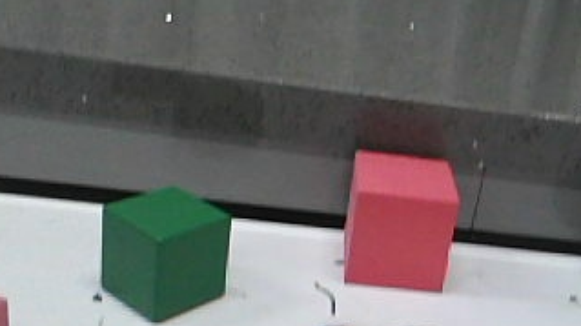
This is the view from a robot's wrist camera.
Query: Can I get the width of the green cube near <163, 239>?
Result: 6.4 cm.
